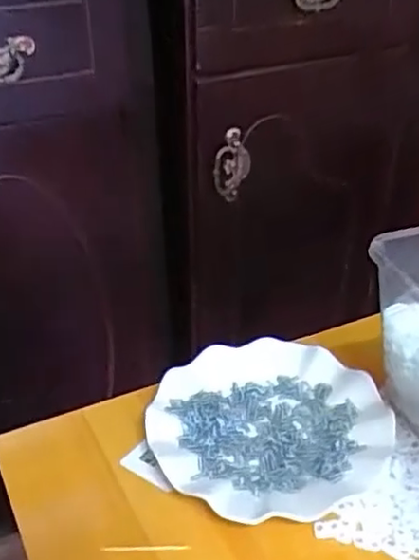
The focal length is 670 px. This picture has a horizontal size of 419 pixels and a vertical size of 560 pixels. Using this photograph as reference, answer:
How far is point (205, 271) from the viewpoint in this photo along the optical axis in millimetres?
968

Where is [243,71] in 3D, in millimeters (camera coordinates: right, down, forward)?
(39, -237, 780)

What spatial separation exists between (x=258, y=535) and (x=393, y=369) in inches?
6.64

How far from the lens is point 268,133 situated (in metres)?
0.827

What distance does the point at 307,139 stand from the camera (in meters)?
0.851

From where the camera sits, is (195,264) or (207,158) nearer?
(207,158)

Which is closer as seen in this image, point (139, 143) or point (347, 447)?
point (347, 447)

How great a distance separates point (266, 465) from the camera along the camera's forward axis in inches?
19.15

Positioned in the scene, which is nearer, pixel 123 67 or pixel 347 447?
pixel 347 447

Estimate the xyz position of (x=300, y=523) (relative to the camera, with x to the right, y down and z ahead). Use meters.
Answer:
(0.062, 0.166, 0.446)

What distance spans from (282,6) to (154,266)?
1.205 ft

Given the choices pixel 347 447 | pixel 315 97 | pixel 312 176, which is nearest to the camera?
pixel 347 447

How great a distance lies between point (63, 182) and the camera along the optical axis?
782 mm

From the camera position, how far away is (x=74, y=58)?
71.1cm

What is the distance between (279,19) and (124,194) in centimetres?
27.1

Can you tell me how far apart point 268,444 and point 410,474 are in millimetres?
106

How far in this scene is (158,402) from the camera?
52.7cm

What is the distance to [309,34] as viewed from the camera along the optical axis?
785 mm

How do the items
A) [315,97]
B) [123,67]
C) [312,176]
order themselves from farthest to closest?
1. [312,176]
2. [315,97]
3. [123,67]

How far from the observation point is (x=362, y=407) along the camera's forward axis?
0.525m

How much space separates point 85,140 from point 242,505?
46.6 cm

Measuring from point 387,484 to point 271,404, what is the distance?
0.116m

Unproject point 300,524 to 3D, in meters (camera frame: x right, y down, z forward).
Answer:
(0.062, 0.166, 0.446)
